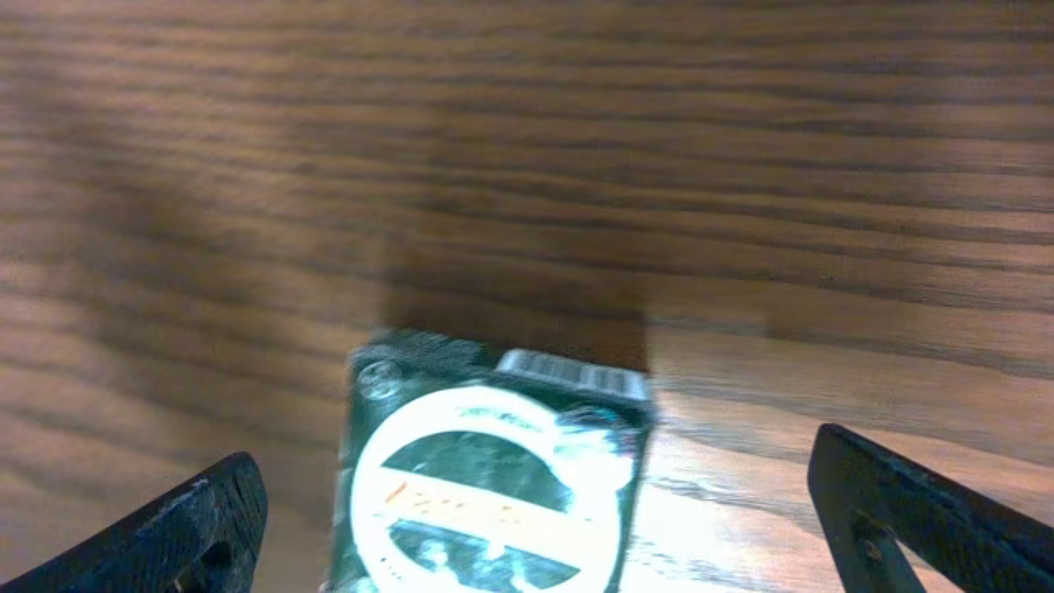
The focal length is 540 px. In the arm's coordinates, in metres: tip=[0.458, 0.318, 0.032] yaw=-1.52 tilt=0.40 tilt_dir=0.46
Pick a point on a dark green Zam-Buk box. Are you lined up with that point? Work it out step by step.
Dark green Zam-Buk box: at (496, 437)
Going straight down, the gripper lands at: (528, 472)
Offset right in the picture: about -0.007 m
Offset up in the picture: about 0.007 m
Picture right, in the arm's axes = (cos(yaw), sin(yaw)) = (cos(-1.52), sin(-1.52)) = (0.051, -0.999)
Picture up, in the arm's axes = (-sin(yaw), cos(yaw)) = (0.999, 0.051)
Move = offset right * picture right + offset up * picture up = -0.007 * (0.051, -0.999) + 0.007 * (0.999, 0.051) = (0.007, 0.007) m
New position = tip + move = (0.458, 0.318) + (0.007, 0.007) = (0.465, 0.325) m
Length of the move = sqrt(0.007^2 + 0.007^2) = 0.010 m
Lined up (within 0.02 m)? 0.010 < 0.02, so yes
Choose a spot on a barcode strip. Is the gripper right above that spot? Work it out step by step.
Barcode strip: at (547, 368)
Going straight down, the gripper lands at: (528, 472)
Offset right in the picture: about 0.002 m
Offset up in the picture: about 0.018 m
Picture right, in the arm's axes = (cos(yaw), sin(yaw)) = (cos(-1.52), sin(-1.52)) = (0.051, -0.999)
Picture up, in the arm's axes = (-sin(yaw), cos(yaw)) = (0.999, 0.051)
Move = offset right * picture right + offset up * picture up = 0.002 * (0.051, -0.999) + 0.018 * (0.999, 0.051) = (0.018, -0.001) m
New position = tip + move = (0.458, 0.318) + (0.018, -0.001) = (0.476, 0.317) m
Length of the move = sqrt(0.018^2 + (-0.001)^2) = 0.018 m
Lined up (within 0.02 m)? 0.018 < 0.02, so yes
